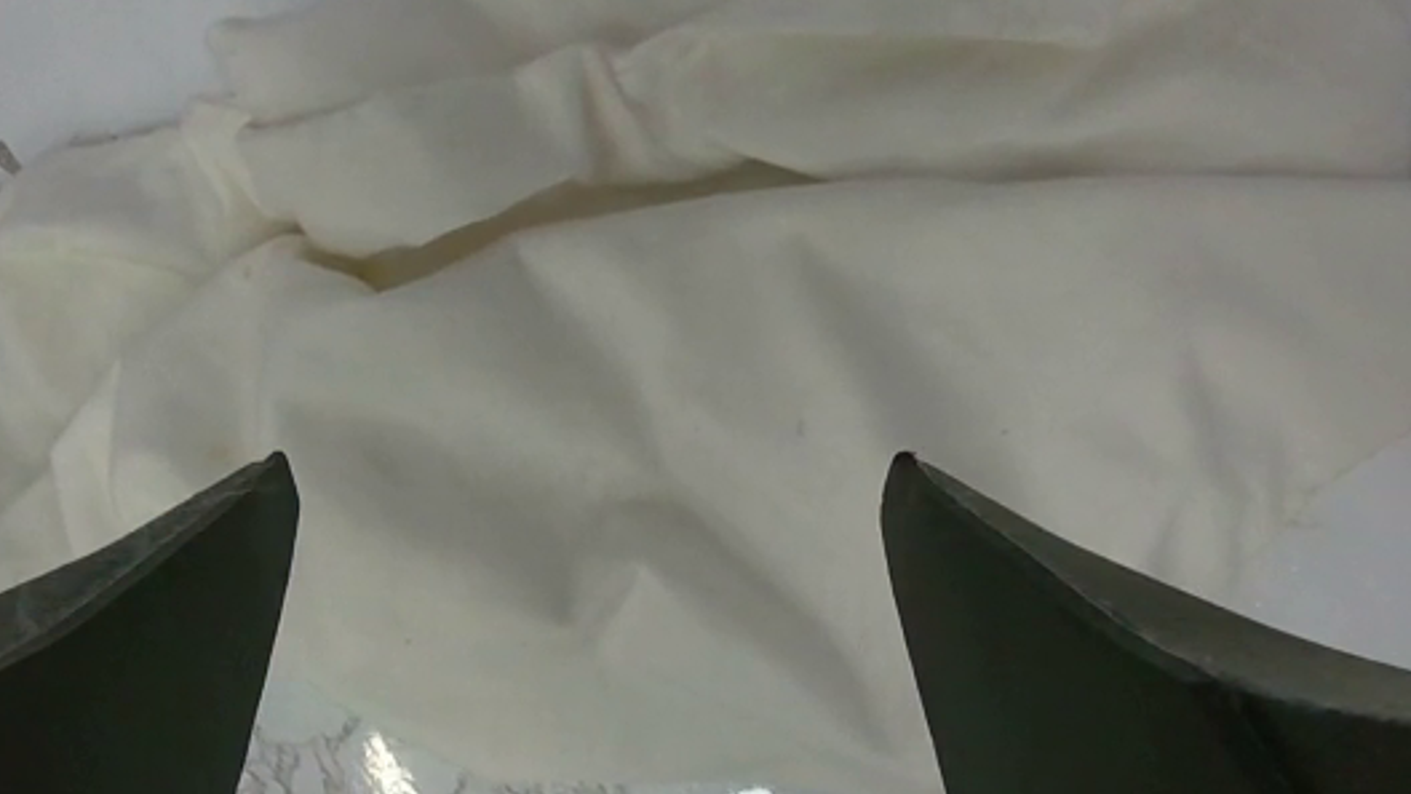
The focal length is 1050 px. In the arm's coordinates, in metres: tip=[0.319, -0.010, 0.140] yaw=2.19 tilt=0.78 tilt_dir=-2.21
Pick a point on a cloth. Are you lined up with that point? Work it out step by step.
Cloth: at (920, 84)
Going straight down, the gripper lands at: (699, 389)
Error right in the picture: about 0.044 m
Error up in the picture: about 0.064 m
Picture right, in the arm's axes = (cos(yaw), sin(yaw)) = (cos(2.19), sin(2.19)) = (-0.580, 0.814)
Picture up, in the arm's axes = (-sin(yaw), cos(yaw)) = (-0.814, -0.580)
Move = error right * picture right + error up * picture up = 0.044 * (-0.580, 0.814) + 0.064 * (-0.814, -0.580) = (-0.078, -0.001) m
New position = tip + move = (0.319, -0.010) + (-0.078, -0.001) = (0.241, -0.011) m
Length of the move = sqrt((-0.078)^2 + (-0.001)^2) = 0.078 m
Lined up (within 0.02 m)? 0.078 >= 0.02, so no
